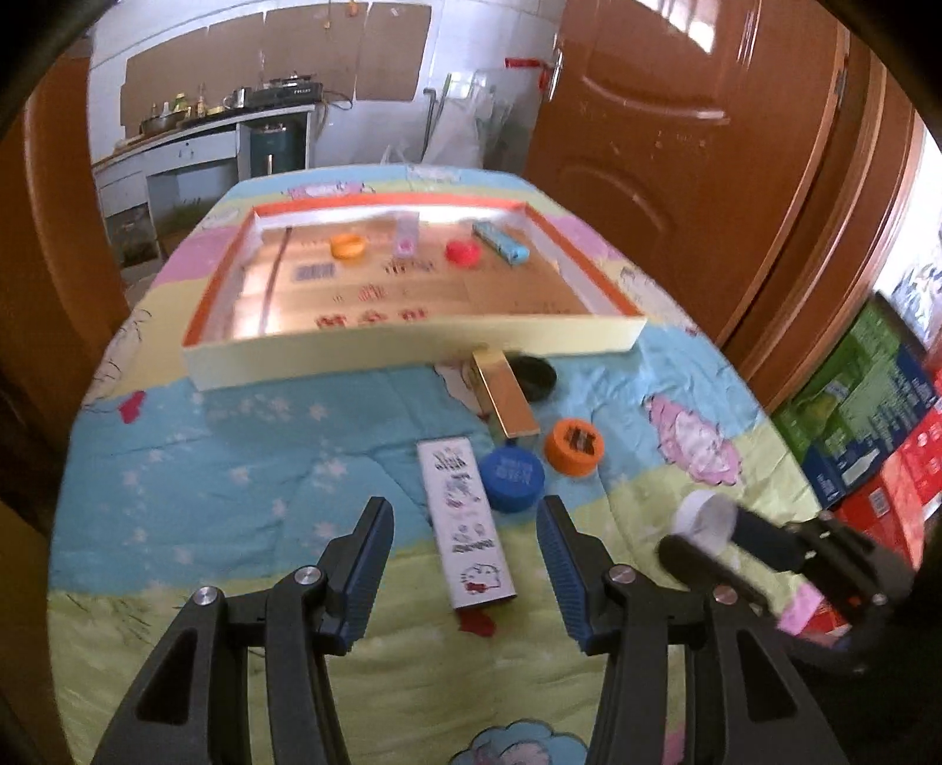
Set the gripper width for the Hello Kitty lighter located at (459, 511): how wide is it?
24 mm

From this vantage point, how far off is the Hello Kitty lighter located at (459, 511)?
145 mm

